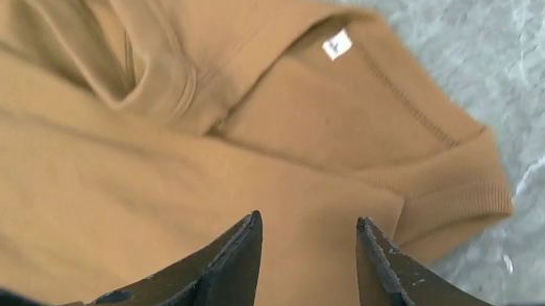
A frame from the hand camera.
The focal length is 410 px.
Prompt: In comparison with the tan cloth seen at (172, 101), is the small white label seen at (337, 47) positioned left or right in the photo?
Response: Right.

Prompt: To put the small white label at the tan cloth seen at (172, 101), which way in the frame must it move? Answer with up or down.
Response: Down.

